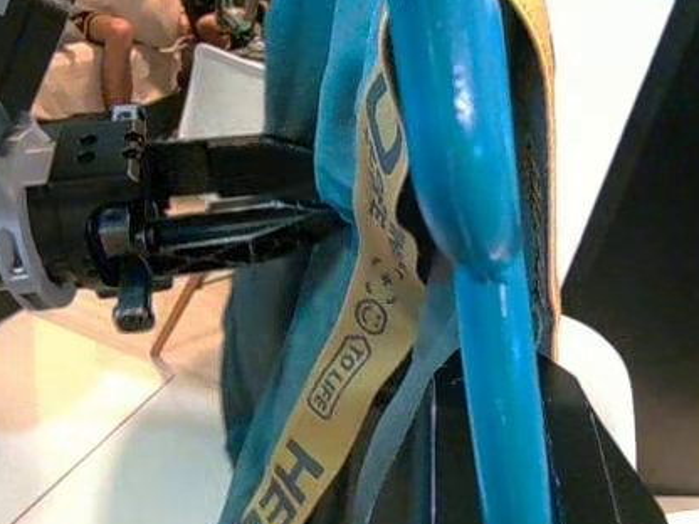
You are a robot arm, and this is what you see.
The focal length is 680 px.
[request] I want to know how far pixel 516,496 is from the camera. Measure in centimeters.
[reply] about 6.2 cm
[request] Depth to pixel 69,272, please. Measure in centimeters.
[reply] about 25.3 cm
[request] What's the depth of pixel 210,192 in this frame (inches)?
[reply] about 10.3 in
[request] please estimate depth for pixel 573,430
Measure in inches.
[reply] about 3.1 in
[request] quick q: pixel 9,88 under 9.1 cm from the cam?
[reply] no
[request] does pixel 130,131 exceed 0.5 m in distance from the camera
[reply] no
